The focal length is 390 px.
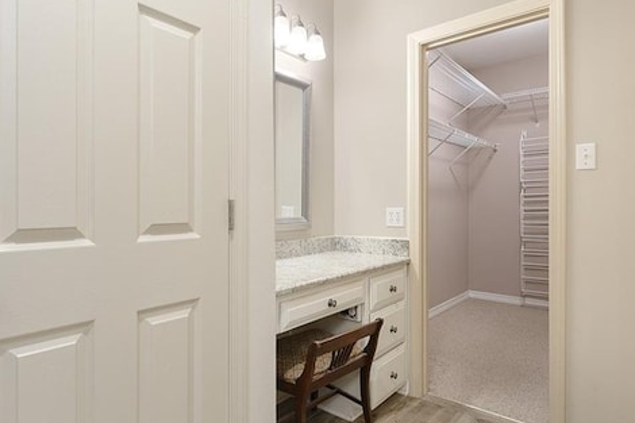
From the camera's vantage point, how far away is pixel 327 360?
1679mm

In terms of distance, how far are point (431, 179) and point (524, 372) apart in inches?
74.8

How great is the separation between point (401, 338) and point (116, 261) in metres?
1.75

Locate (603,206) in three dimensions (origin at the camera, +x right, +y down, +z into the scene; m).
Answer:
(1.23, -0.02, 1.80)

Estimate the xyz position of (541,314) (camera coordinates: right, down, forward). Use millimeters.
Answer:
(2167, 1002, 4029)

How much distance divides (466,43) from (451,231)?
187 cm

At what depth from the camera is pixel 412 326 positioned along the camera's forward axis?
7.63 feet

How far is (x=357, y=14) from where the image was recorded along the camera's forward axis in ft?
8.28

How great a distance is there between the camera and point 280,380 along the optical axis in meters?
1.55

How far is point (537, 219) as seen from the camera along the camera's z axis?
430 cm

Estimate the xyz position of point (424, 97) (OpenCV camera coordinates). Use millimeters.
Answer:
(611, -657, 2322)

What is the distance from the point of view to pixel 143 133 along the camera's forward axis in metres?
0.99

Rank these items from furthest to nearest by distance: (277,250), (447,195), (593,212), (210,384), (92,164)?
(447,195) → (277,250) → (593,212) → (210,384) → (92,164)

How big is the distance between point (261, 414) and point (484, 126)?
4.26 m

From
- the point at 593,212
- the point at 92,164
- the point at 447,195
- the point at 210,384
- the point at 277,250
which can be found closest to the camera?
the point at 92,164

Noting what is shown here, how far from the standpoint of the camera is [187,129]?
1.08 m

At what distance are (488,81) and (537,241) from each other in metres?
1.79

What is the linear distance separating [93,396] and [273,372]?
0.58 meters

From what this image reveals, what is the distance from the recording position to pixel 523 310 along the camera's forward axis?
4.18 metres

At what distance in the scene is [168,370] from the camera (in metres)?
1.05

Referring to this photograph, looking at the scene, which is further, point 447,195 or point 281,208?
point 447,195

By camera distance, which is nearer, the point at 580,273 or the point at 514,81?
the point at 580,273

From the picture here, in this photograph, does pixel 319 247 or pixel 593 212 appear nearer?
pixel 593 212
